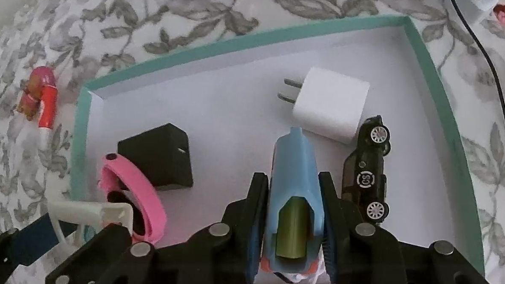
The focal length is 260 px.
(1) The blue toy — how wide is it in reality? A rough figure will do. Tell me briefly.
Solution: Probably around 19 millimetres.
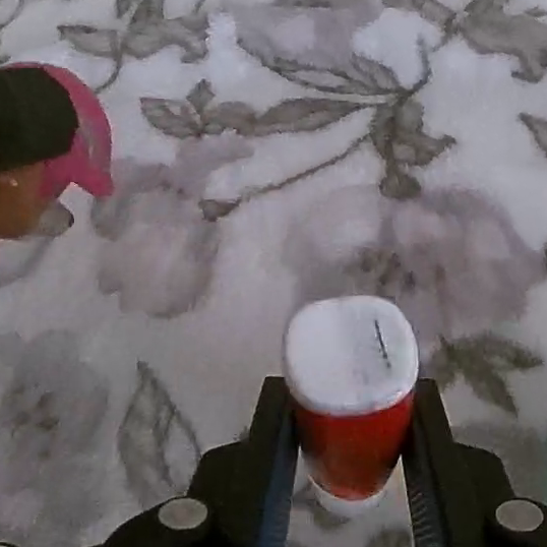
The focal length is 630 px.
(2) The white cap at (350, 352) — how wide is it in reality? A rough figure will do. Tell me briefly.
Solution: Probably around 20 millimetres.
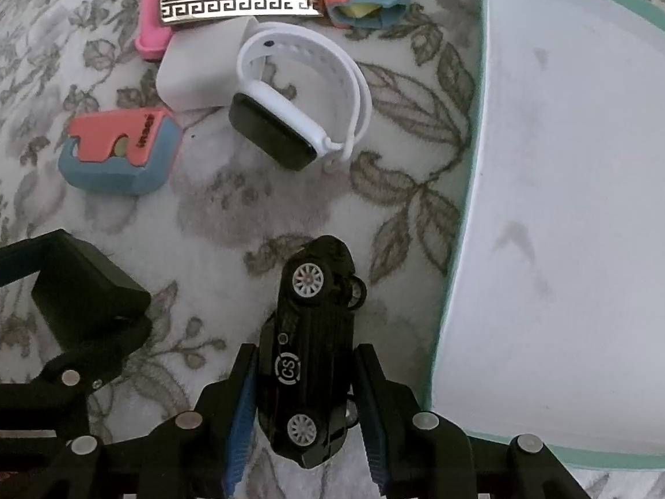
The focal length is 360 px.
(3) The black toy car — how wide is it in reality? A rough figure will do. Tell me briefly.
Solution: Probably around 28 millimetres.
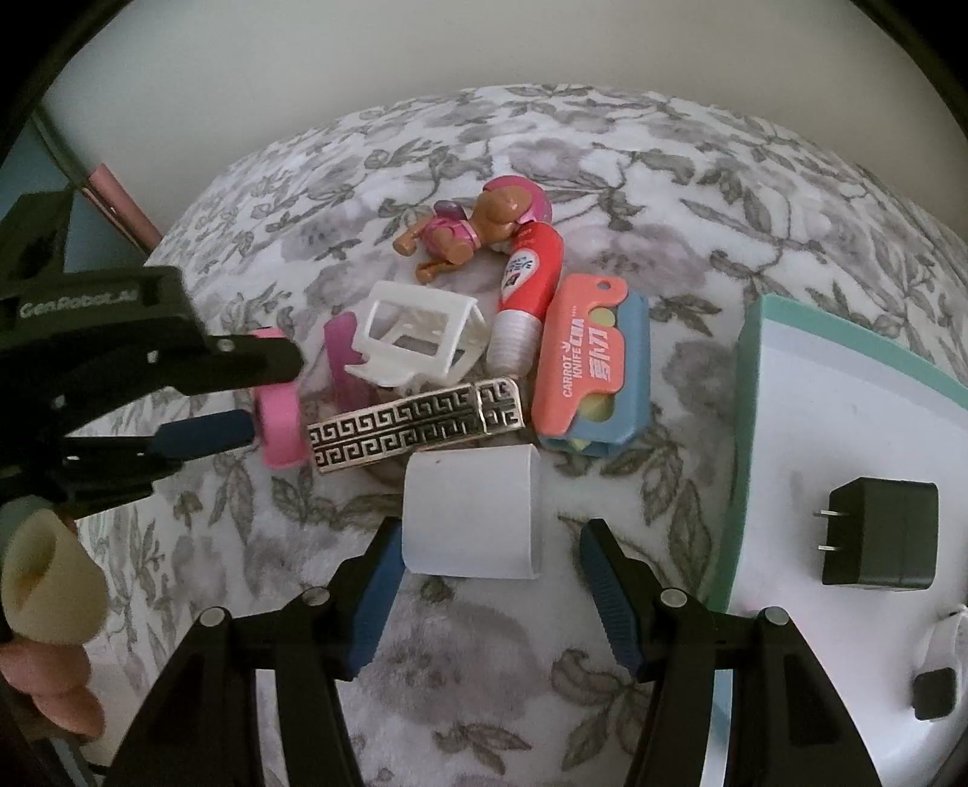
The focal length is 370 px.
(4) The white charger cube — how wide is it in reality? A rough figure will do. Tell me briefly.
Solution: Probably around 43 millimetres.
